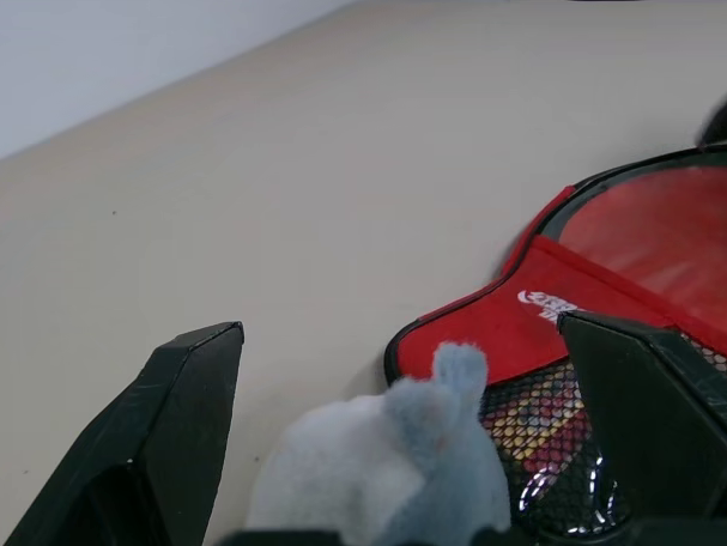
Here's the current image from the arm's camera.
- deeper object, the point at (656, 334) vs the point at (502, 383): point at (502, 383)
- depth at the point at (662, 508) (cm): 7.1
- viewer distance to the point at (516, 390) (cm): 17.4
- depth at the point at (117, 225) (cm): 33.2
- the point at (550, 198) range from camera (cm): 28.9
- the point at (321, 503) z-depth (cm): 11.5
- the point at (516, 390) / the point at (502, 383) distance (cm): 0.6
